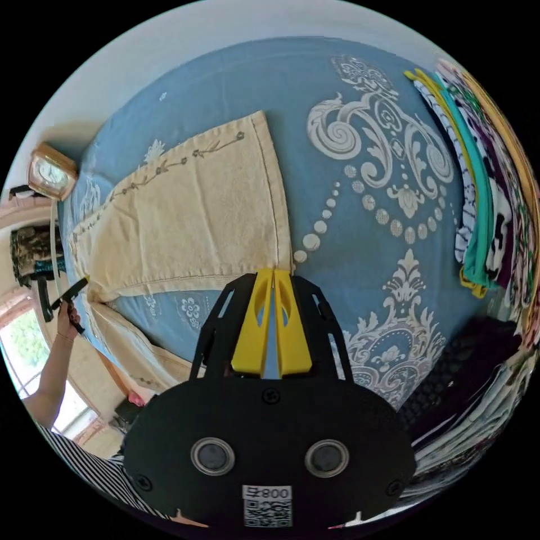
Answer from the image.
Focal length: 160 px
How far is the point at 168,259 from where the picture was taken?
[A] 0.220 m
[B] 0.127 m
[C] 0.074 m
A
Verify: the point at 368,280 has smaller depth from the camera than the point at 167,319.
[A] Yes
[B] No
A
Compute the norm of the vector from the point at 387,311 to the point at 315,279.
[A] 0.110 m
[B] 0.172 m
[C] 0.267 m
A
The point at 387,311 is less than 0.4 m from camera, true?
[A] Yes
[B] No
A
